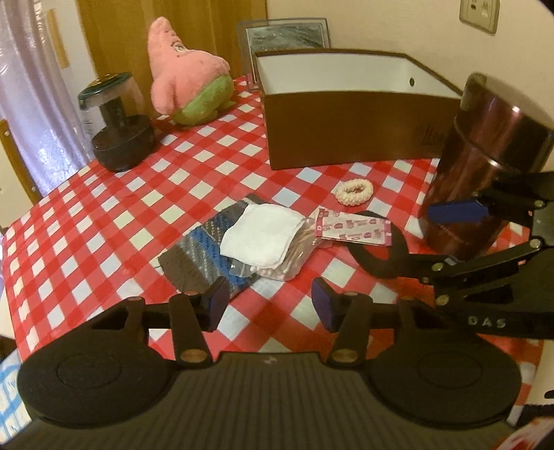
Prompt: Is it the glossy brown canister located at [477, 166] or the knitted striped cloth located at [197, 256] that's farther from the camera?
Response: the knitted striped cloth

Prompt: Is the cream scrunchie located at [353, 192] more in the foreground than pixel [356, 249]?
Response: no

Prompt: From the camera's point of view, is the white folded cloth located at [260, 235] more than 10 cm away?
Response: yes

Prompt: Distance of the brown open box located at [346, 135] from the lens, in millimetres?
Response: 329 mm

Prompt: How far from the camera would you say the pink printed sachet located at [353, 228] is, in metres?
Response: 0.260 m

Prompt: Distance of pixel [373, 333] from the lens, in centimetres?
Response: 21.4 cm

